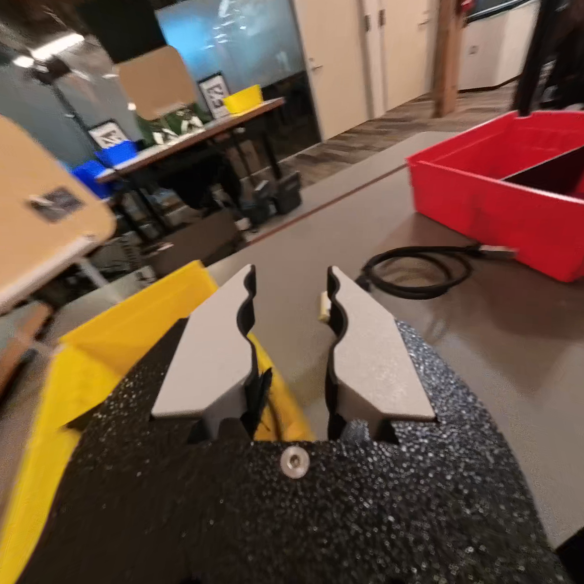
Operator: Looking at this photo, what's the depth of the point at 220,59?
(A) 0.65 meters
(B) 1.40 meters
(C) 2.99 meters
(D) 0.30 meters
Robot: (C)
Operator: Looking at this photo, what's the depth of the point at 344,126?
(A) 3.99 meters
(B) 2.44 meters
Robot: (A)
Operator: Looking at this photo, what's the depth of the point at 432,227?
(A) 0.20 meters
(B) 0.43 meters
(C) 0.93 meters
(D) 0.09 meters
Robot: (B)
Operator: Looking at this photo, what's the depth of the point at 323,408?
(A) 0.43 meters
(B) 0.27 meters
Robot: (B)
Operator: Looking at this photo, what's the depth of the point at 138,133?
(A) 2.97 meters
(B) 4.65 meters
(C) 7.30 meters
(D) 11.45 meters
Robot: (A)
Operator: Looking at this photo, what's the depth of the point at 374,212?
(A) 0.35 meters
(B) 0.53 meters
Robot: (B)
